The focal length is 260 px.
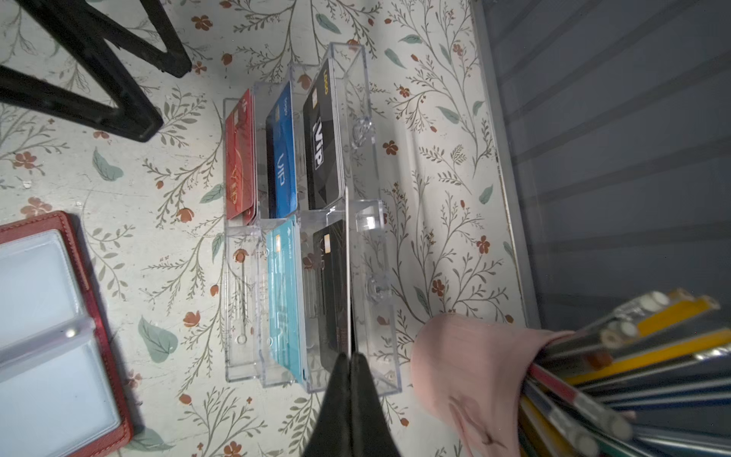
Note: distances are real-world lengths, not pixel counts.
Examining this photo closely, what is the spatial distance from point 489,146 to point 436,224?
0.418ft

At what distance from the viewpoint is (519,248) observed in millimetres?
324

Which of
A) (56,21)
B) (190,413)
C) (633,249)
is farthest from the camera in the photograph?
(633,249)

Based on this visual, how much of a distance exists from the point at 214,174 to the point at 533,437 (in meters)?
0.269

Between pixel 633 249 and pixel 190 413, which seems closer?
pixel 190 413

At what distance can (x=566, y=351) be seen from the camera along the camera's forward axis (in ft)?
0.411

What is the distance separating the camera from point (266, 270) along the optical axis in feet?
0.721

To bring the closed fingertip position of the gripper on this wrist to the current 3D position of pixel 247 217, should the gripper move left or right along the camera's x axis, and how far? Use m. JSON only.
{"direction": "left", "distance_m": 0.076}

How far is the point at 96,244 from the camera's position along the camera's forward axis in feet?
0.624

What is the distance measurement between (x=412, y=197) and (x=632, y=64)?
0.740 feet

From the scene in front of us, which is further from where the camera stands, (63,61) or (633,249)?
(633,249)

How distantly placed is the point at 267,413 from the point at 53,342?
0.148 m

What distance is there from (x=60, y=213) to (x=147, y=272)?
2.68 inches

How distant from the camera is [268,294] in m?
0.215

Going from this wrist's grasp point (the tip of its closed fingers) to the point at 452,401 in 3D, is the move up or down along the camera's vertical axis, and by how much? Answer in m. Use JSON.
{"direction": "down", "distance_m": 0.067}

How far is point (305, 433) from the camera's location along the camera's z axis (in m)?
0.207

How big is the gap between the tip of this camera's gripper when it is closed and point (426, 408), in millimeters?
183

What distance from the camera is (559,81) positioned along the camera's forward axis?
0.968ft

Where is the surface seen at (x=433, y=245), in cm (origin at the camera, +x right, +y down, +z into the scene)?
(8.6, 2.2, 27.2)

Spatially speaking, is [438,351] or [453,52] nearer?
[438,351]

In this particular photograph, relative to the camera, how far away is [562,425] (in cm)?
9.8

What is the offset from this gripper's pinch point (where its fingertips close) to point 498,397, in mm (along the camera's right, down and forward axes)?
(86, 44, 55)

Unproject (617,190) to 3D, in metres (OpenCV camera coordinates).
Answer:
(0.256, -0.029, 0.247)

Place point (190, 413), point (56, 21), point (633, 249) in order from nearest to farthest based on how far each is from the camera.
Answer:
point (56, 21) < point (190, 413) < point (633, 249)

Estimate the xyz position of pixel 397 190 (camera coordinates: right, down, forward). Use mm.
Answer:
(47, -32, 271)

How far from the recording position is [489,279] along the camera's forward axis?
284mm

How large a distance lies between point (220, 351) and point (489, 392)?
19.1cm
